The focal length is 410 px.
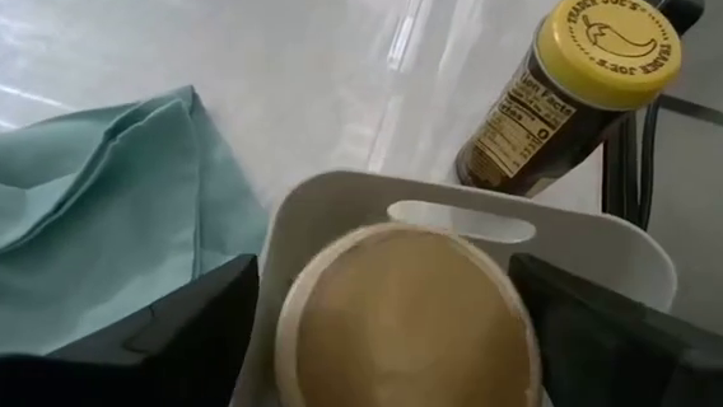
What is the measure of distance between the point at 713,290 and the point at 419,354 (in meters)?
1.506

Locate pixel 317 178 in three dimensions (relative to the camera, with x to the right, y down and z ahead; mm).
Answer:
(-15, -9, 142)

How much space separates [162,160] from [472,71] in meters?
0.211

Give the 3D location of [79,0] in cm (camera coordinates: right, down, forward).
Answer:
(-18.9, -13.6, 26.8)

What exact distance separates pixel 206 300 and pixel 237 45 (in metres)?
0.238

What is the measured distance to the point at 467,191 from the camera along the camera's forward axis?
148 mm

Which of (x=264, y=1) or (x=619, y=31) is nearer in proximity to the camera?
(x=619, y=31)

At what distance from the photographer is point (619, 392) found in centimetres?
6.9

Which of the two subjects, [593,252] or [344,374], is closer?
[344,374]

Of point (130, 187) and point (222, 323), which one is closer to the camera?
point (222, 323)

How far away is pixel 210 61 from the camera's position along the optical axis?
26.3 centimetres

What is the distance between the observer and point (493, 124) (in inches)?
7.81

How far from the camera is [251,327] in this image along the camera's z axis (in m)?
0.098

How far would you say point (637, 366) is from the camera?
0.065 m

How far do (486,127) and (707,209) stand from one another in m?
1.520

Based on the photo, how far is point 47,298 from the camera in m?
0.170

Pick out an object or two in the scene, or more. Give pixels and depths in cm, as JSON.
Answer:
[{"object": "small grey tray", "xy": [320, 200], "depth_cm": 15.0}, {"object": "yellow-capped jar", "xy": [575, 92], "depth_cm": 15.1}, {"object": "tan-topped jar", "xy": [404, 333], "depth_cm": 8.8}]

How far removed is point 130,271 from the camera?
185 mm
